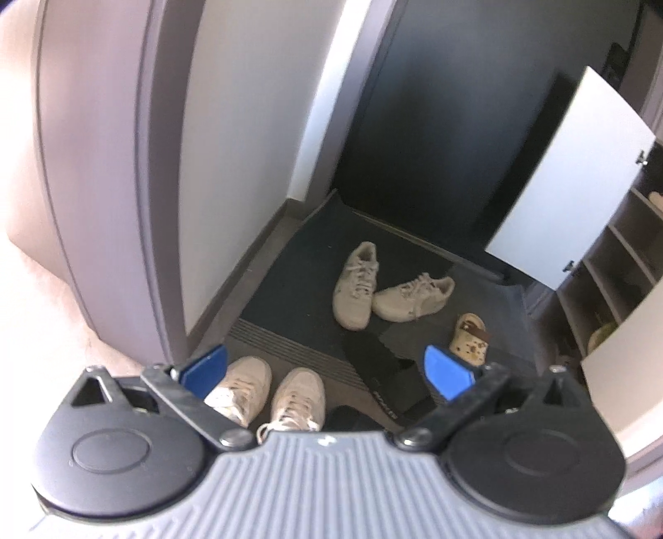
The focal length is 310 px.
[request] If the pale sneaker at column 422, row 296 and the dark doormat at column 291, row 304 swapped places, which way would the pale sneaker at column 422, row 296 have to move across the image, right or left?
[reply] Left
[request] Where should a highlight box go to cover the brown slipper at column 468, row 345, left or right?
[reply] Right
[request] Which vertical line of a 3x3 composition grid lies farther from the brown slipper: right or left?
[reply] Left
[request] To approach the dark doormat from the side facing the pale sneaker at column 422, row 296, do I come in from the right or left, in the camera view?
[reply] Right
